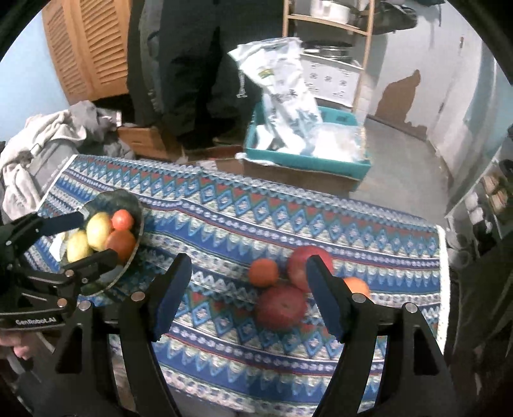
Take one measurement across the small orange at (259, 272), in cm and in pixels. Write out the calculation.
True span ≈ 4.5 cm
Endpoints: (248, 275), (278, 269)
Span in pixels = √((278 - 248)² + (275 - 269)²) = 31 px
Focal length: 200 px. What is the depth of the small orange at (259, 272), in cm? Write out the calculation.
Distance from the camera = focal length · true span / span in pixels = 200 · 4.5 / 31 = 29.0 cm
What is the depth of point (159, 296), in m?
0.08
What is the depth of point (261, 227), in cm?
35.3
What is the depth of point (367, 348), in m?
0.05
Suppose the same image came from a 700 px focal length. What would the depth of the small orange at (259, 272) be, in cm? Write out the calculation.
Distance from the camera = focal length · true span / span in pixels = 700 · 4.5 / 31 = 101.6 cm
